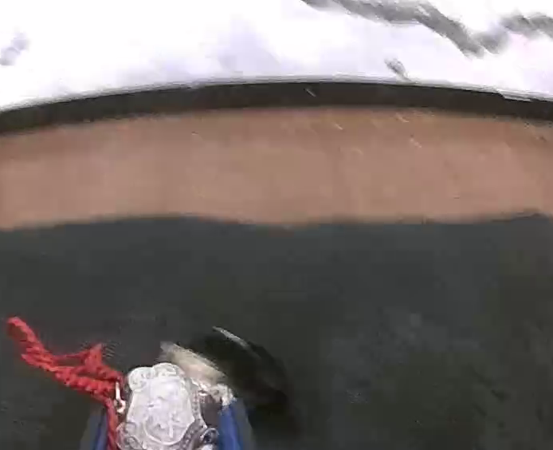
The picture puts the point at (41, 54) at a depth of 1.38 meters.
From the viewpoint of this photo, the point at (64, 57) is 1.40 meters away.
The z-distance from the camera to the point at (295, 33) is 1.42 meters.
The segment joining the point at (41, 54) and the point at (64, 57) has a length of 0.08 meters.
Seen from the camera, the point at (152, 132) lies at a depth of 1.49 meters.
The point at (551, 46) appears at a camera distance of 1.42 meters.
